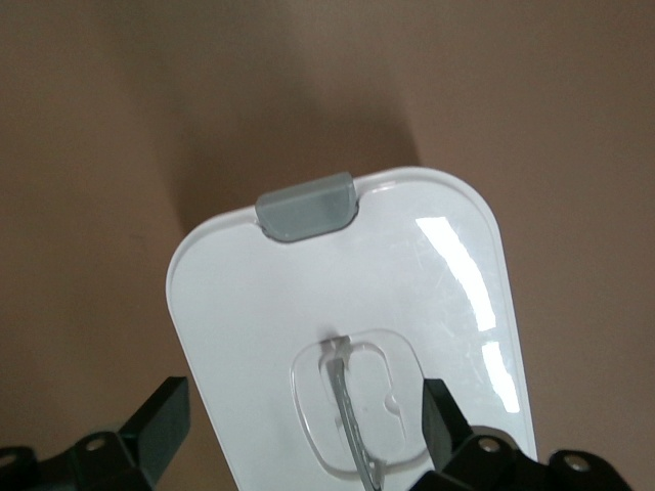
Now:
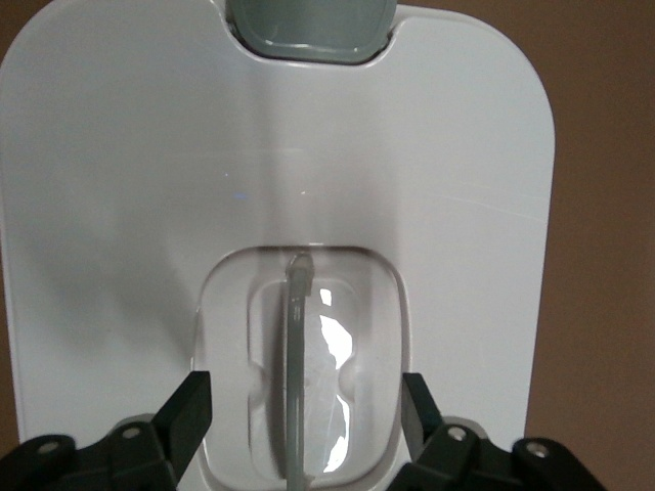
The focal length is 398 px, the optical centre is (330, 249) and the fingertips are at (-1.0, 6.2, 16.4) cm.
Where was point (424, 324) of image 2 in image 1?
[432, 362]
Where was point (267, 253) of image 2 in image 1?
[322, 343]
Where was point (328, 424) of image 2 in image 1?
[386, 429]
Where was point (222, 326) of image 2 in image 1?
[309, 386]
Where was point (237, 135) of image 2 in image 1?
[285, 289]
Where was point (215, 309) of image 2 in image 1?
[302, 378]
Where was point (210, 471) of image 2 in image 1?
[325, 462]
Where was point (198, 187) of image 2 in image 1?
[273, 322]
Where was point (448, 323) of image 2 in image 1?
[448, 358]
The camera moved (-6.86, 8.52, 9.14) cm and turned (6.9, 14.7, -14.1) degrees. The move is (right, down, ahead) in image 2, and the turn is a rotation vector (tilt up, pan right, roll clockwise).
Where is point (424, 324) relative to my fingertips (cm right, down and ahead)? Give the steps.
In image 1: (432, 362)
Lens distortion: small
With the camera's turn undone = (432, 362) rotated by (-6.9, -14.7, 14.1) degrees = (294, 422)
Shift in x = 294 - 424 = -130 px
Pixels from centre = 294 - 330 = -36 px
Depth = (focal length · move right - pixels from centre · move ahead) / shift = (398 · (-6.86) - (-36) · 9.14) / (-130) = (-2730.28 - (-329.04)) / (-130) = -2401.24 / (-130) = 18.5 cm
Right of the camera = (x - centre x) · depth / focal length = (424 - 330) · 18.5 / 398 = 4.4 cm
Down from the camera = (y - centre y) · depth / focal length = (324 - 249) · 18.5 / 398 = 3.5 cm
Offset = (right, down, depth) - fingertips = (4.4, 3.5, 18.5) - (-1.0, 6.2, 16.4) = (5.4, -2.7, 2.1) cm
If I closed now, would that point be between the fingertips? no
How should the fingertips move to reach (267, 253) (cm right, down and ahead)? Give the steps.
In image 1: (322, 343)
Lens distortion: small
With the camera's turn undone = (322, 343) rotated by (-6.9, -14.7, 14.1) degrees = (184, 382)
Shift in y = 382 - 253 = 129 px
Pixels from centre = 382 - 249 = 133 px
Depth = (focal length · move down - pixels from centre · move ahead) / shift = (398 · 8.52 - 133 · 9.14) / 129 = (3390.96 - 1215.62) / 129 = 2175.34 / 129 = 16.9 cm
Right of the camera = (x - centre x) · depth / focal length = (267 - 330) · 16.9 / 398 = -2.7 cm
Down from the camera = (y - centre y) · depth / focal length = (253 - 249) · 16.9 / 398 = 0.2 cm
Offset = (right, down, depth) - fingertips = (-2.7, 0.2, 16.9) - (-1.0, 6.2, 16.4) = (-1.7, -6.0, 0.5) cm
If I closed now, would that point be between the fingertips? no
